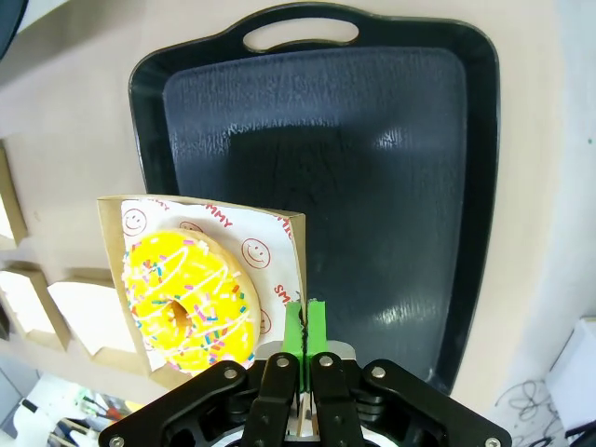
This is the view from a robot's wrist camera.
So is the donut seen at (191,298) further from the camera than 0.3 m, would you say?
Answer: no
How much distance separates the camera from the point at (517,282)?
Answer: 0.290 m or so.
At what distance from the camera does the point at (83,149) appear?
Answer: I'd estimate 0.290 m.
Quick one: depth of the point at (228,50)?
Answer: Close to 0.228 m.
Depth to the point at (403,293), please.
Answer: Roughly 0.306 m.
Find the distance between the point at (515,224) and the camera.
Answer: The point at (515,224) sits about 0.266 m away.
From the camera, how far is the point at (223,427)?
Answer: Maybe 0.094 m.
